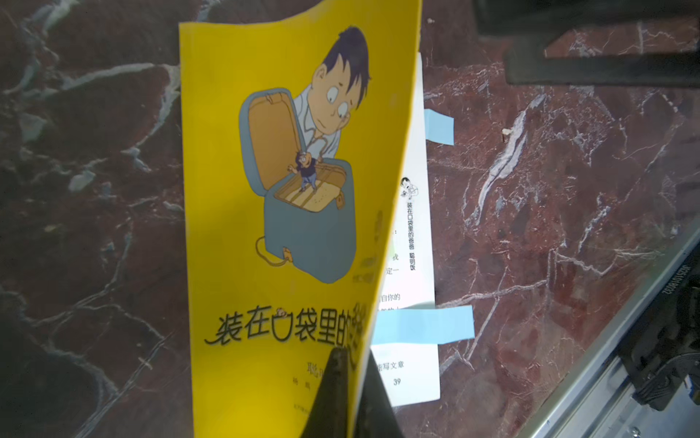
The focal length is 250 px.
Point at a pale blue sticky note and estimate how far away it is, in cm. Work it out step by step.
Pixel: (404, 326)
Edges: (421, 309), (423, 344)
Size in the image = sqrt((423 - 421)^2 + (344 - 309)^2) = 35 px
Physical size: about 2.5 cm
Distance = focal length * physical size / size in the image = 250 * 2.5 / 35 = 17.9 cm
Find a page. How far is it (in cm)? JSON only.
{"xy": [407, 362], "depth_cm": 17.5}
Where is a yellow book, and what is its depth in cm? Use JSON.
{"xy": [297, 90], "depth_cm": 13.9}
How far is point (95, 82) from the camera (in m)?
0.13
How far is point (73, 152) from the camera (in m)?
0.13
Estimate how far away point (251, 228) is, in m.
0.14
